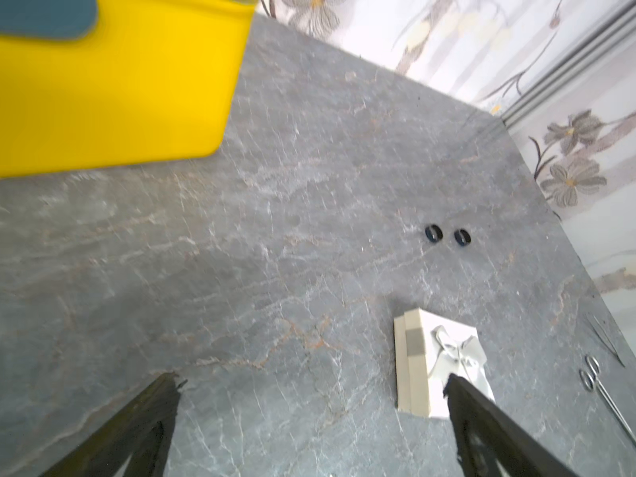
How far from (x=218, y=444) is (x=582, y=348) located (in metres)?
0.50

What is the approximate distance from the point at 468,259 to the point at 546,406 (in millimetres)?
171

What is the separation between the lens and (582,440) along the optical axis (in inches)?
12.44

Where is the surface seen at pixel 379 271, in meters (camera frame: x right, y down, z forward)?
(0.062, 0.031, 0.274)

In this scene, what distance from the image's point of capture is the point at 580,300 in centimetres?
45.7

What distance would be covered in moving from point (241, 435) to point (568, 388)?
15.97 inches

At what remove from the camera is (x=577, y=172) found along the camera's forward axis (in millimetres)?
601

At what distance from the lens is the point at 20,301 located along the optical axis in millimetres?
142

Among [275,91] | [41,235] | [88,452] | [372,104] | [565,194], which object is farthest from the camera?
[565,194]

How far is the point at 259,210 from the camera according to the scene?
0.774ft

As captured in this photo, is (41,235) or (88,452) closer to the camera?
(88,452)

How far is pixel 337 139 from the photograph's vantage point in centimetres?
32.7

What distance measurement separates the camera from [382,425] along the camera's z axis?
0.21 metres

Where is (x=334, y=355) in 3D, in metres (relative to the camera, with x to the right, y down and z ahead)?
(0.013, 0.088, 0.216)

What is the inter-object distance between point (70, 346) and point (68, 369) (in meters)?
0.01

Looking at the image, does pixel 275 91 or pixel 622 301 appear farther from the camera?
pixel 622 301

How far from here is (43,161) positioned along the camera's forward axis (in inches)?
6.28

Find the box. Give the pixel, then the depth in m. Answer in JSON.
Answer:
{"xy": [439, 359], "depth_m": 0.214}
